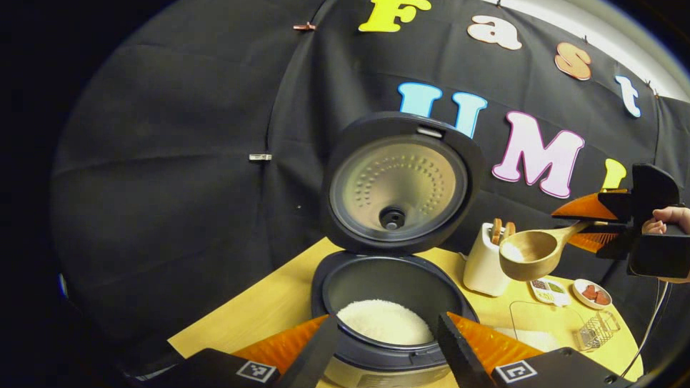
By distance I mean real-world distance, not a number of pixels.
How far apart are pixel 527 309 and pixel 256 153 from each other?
1.087 metres

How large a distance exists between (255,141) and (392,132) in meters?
0.721

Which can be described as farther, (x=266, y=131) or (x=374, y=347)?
(x=266, y=131)

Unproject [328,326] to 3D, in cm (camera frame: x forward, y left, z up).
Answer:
(12.1, 1.4, -9.3)

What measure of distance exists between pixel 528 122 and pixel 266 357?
0.940 meters

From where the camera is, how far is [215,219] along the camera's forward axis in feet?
2.398

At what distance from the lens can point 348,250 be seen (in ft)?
1.209

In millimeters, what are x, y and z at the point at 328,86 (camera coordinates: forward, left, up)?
(812, 83, 482)

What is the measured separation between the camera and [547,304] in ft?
1.261

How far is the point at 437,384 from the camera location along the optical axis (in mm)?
216

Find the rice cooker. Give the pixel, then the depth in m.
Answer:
[388,363], 0.165 m

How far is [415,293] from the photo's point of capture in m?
0.345

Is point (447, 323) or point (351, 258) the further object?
point (351, 258)

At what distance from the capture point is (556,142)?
21.58 inches

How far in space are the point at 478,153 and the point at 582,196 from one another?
0.771 meters

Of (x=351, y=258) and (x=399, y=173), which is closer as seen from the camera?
(x=399, y=173)

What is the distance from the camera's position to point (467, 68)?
25.42 inches

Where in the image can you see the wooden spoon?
[530, 258]

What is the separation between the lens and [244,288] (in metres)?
0.889
